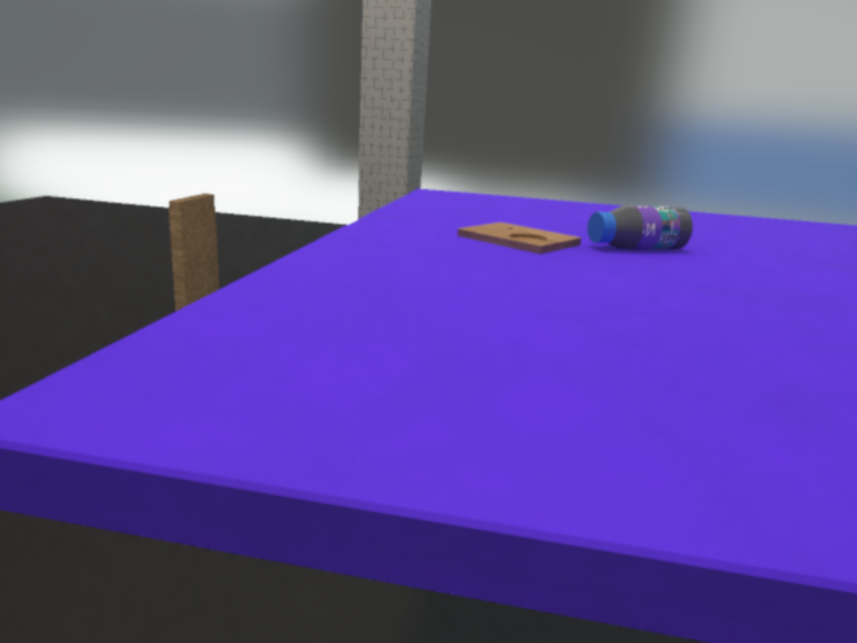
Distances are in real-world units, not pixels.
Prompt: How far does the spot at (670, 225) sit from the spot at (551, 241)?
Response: 12.1 centimeters

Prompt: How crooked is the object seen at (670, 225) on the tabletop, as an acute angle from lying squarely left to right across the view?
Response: 17°

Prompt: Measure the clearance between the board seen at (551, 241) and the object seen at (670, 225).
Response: 0.8 centimeters

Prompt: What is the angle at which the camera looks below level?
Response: 18°

